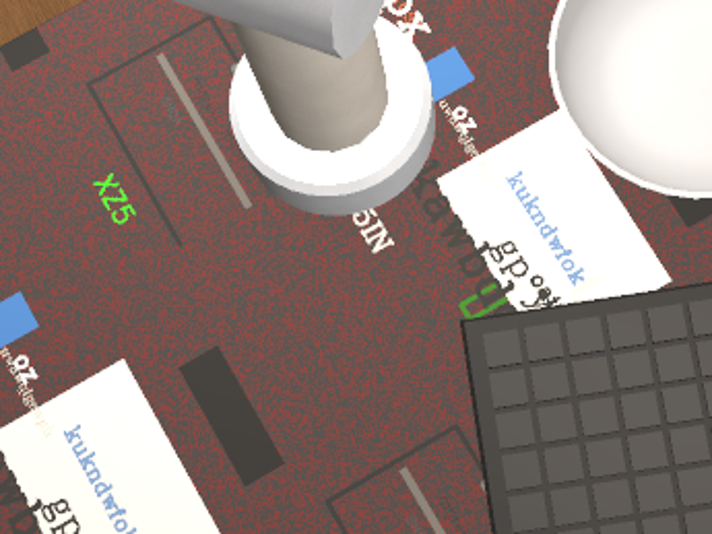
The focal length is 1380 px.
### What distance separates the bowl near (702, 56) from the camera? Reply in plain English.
Along the camera's viewing axis, the bowl near (702, 56) is 0.668 m out.

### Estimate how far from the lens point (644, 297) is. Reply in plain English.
The range from the camera to point (644, 297) is 0.627 m.

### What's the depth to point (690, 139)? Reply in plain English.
Point (690, 139) is at a depth of 0.657 m.

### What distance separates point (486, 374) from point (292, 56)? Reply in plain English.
A straight line from point (486, 374) to point (292, 56) would be 0.171 m long.

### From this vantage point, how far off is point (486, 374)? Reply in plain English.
The distance from the camera to point (486, 374) is 0.625 m.

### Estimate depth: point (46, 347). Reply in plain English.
Point (46, 347) lies at roughly 0.669 m from the camera.

